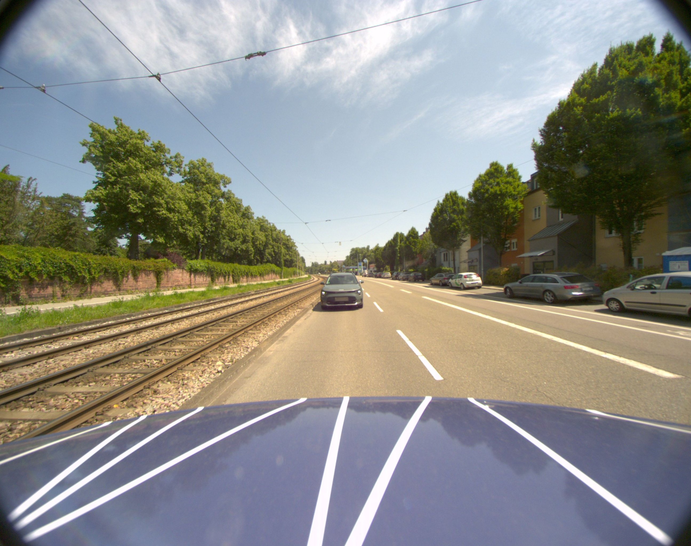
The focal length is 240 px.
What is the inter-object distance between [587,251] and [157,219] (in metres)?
35.6

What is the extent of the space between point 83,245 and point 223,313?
165ft

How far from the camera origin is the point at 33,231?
731 inches

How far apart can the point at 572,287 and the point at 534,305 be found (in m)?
1.83

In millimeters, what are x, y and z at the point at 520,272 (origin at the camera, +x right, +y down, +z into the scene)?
(18522, -356, 25895)

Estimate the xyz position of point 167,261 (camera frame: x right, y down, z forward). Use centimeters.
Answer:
(-1540, -120, 2085)

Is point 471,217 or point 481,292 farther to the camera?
point 471,217

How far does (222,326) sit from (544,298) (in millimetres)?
15007

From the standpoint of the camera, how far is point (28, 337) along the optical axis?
6.38 metres

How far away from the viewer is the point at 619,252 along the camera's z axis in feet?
53.4

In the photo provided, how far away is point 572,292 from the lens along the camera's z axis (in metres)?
11.2

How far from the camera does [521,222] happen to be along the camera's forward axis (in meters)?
25.6

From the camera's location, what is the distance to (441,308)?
10441 millimetres

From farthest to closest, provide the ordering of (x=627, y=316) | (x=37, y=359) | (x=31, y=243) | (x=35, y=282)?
(x=31, y=243) → (x=35, y=282) → (x=627, y=316) → (x=37, y=359)

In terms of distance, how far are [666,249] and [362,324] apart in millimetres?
17809

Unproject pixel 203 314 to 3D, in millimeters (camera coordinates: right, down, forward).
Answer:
(-5807, 1577, 9854)

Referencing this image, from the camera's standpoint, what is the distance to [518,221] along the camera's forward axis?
22.8m

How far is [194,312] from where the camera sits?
37.6ft

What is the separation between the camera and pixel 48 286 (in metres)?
12.3

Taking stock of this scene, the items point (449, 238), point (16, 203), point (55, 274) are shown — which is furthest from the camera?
point (449, 238)

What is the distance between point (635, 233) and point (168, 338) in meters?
22.8

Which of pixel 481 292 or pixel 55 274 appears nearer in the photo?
pixel 55 274

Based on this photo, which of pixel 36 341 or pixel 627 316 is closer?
pixel 36 341
